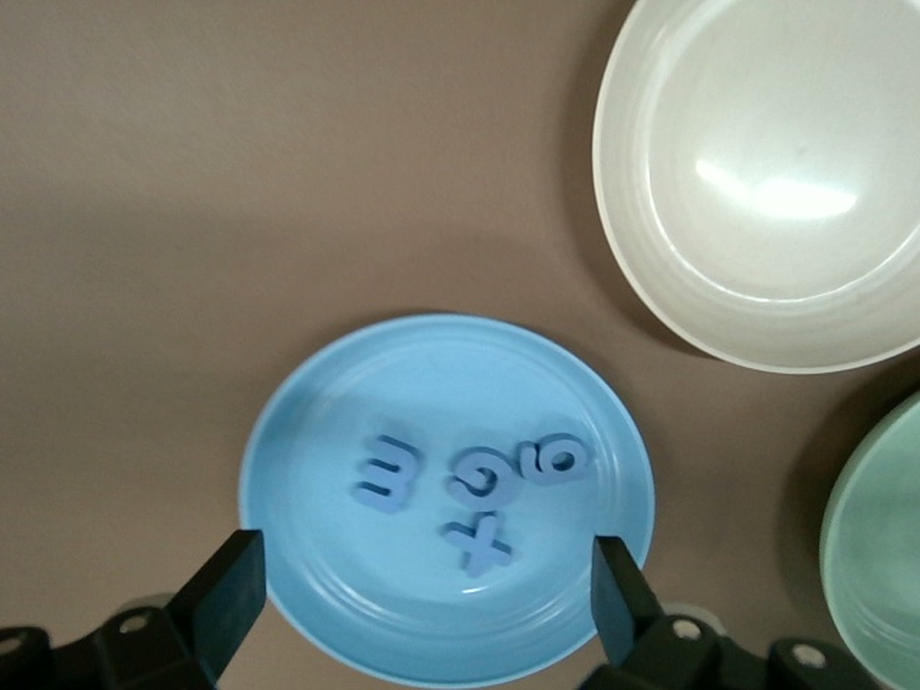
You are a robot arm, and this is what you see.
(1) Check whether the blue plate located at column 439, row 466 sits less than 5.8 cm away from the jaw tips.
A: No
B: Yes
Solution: A
